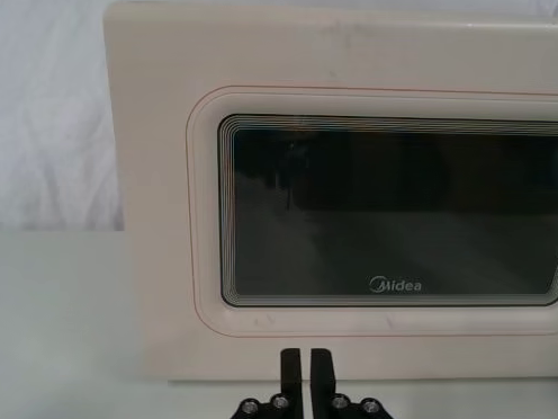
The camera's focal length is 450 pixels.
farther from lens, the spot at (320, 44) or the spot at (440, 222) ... the spot at (440, 222)
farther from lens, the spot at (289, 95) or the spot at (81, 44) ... the spot at (81, 44)
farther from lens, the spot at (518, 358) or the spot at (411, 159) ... the spot at (518, 358)
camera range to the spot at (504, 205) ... 271 mm
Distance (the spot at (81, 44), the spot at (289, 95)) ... 422 mm
